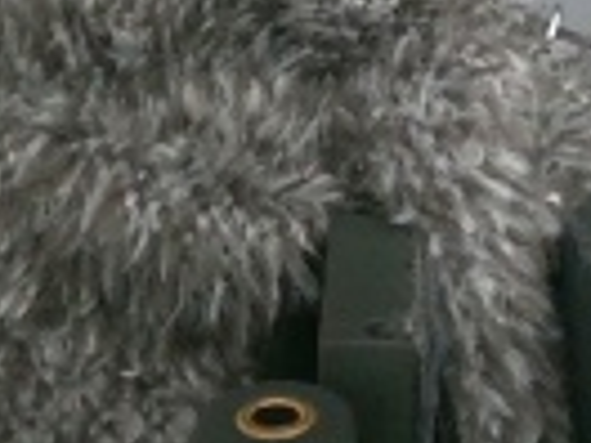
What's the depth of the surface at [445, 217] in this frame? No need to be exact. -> 3 inches
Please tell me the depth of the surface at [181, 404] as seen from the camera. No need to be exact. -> 4 inches
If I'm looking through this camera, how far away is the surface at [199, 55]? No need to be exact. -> 4 inches
